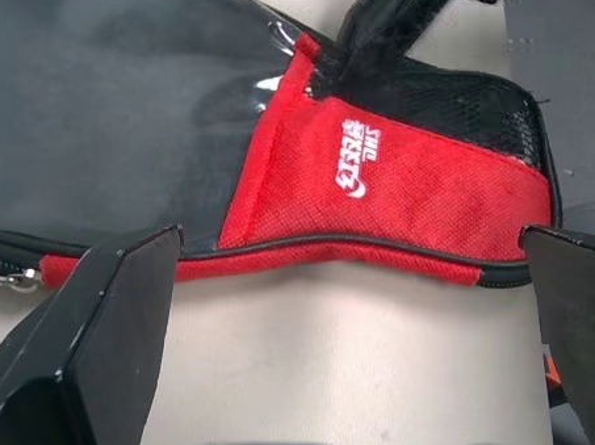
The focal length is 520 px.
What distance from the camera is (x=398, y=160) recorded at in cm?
21.0

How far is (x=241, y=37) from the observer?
227 mm

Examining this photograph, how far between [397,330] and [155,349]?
0.125 meters

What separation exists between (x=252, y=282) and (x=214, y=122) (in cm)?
6.4

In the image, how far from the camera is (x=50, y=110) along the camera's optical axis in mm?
188

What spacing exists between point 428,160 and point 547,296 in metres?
0.123

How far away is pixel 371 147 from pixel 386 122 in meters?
0.018

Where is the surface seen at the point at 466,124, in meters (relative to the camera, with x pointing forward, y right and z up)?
(0.228, 0.076, 0.044)

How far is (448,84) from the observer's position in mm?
237

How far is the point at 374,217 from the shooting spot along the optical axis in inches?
7.67

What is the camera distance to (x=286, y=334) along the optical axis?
0.618ft

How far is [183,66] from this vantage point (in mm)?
214

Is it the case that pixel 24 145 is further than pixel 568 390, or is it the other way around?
pixel 24 145

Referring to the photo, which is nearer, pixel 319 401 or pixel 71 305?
pixel 71 305

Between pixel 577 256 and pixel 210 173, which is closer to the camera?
pixel 577 256

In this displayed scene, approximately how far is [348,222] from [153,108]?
87 mm

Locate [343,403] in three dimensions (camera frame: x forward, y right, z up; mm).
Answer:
(181, 16, -63)

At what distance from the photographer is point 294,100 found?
0.217 meters

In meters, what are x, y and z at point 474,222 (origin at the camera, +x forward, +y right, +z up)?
(0.202, 0.070, 0.000)

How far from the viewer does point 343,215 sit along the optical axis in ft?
0.630

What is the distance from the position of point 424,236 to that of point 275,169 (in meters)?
0.062
